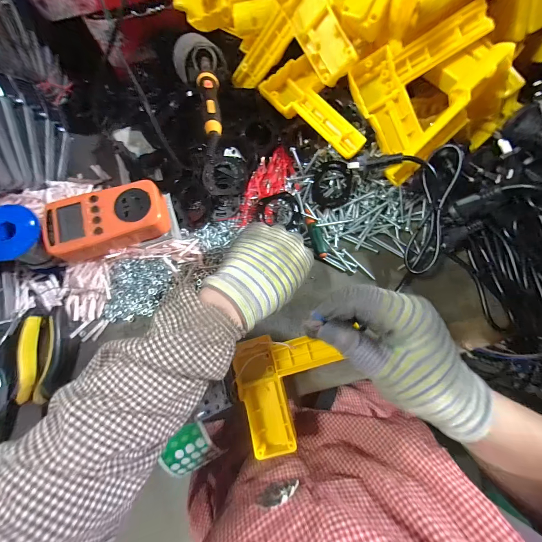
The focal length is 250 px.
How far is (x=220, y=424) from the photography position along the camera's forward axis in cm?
41.6

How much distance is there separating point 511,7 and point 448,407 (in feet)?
1.395

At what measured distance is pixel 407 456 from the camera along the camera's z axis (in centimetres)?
22.4

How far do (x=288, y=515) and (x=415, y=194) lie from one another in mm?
380

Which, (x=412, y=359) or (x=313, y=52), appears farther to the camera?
(x=313, y=52)

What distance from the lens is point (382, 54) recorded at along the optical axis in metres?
0.280

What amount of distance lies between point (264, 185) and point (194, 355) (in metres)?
0.227

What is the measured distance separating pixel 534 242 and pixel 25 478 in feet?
1.586

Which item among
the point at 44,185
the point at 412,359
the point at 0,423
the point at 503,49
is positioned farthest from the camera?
the point at 44,185

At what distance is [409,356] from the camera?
16.8cm

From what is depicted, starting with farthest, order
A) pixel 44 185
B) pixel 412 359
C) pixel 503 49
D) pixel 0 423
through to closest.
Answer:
pixel 44 185
pixel 0 423
pixel 503 49
pixel 412 359

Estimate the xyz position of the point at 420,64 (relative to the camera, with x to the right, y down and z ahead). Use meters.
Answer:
(0.171, -0.236, 0.281)

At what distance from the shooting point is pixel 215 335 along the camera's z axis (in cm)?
19.1

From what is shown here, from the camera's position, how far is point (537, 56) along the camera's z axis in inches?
12.43

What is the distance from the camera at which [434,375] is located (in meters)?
0.164

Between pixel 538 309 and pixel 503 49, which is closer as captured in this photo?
pixel 503 49

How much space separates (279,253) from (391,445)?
0.710 ft

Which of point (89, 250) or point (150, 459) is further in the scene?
point (89, 250)

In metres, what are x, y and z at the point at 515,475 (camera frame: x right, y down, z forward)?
(0.200, 0.167, 0.200)

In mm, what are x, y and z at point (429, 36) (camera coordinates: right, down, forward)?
(175, -259, 271)

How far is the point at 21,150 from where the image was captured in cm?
28.9

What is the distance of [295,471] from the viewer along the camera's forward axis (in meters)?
0.249

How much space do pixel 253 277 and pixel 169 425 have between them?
5.24 inches
